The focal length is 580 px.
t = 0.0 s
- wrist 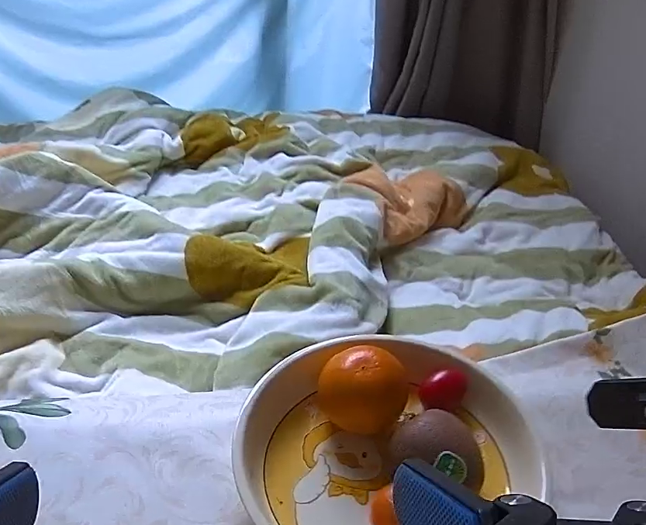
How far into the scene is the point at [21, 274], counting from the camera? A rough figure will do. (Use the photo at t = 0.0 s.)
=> 695 mm
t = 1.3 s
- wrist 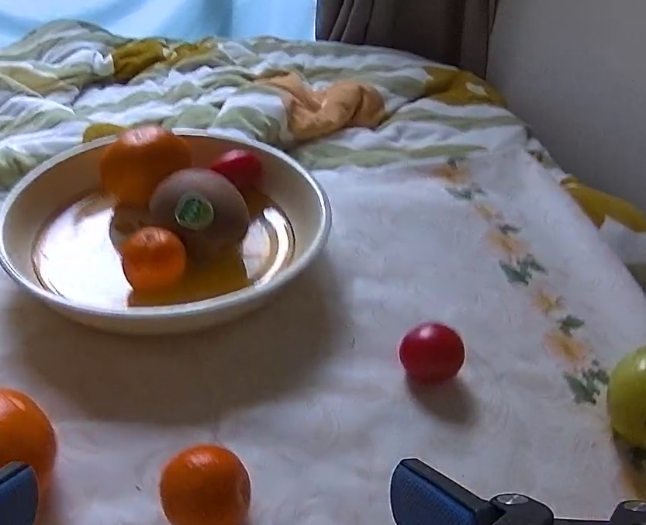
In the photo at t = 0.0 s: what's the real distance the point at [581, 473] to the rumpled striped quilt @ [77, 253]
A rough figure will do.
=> 691 mm
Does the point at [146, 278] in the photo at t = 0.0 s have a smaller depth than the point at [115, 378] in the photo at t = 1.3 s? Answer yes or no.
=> No
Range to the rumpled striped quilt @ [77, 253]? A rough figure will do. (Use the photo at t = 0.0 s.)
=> 771 mm
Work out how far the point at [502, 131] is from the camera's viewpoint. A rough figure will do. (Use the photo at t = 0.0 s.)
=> 1526 mm
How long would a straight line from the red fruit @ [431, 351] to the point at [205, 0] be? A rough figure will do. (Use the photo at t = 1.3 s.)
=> 1446 mm
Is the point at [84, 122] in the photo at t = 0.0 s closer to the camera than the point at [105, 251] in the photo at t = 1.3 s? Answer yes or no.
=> No
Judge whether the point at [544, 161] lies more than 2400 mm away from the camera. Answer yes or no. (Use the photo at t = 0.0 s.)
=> No
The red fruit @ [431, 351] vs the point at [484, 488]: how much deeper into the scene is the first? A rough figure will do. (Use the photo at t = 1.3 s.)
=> 37 mm
